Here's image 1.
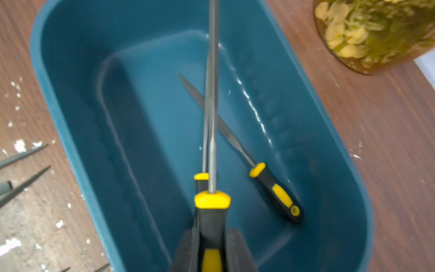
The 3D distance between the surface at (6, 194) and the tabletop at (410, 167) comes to 44.2 centimeters.
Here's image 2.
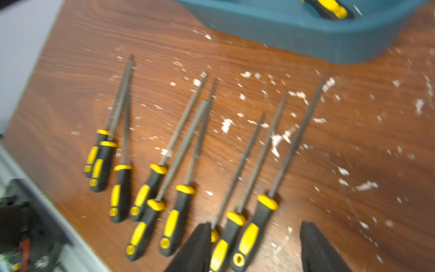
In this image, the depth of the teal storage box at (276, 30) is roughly 14.4 centimeters.
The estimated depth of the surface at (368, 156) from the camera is 14.0 centimeters.
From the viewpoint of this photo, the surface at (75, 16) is 47.0 centimeters away.
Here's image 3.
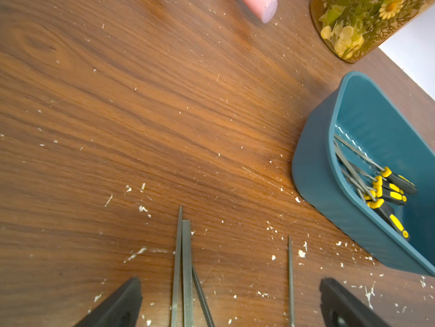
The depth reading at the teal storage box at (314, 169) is 17.5 centimeters.
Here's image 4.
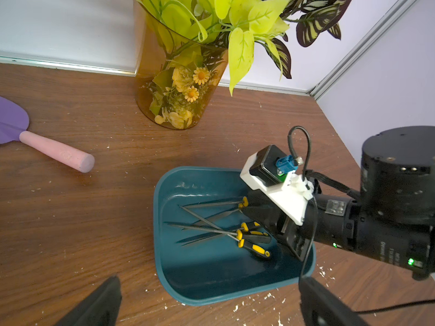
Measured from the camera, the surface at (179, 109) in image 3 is 19.0 centimeters away.
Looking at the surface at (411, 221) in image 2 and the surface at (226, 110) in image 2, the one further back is the surface at (226, 110) in image 2.
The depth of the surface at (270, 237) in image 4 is 30.5 centimeters.
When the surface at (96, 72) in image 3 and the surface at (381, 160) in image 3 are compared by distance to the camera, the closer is the surface at (96, 72) in image 3.
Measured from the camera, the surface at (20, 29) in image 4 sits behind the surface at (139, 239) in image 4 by 5.3 centimeters.
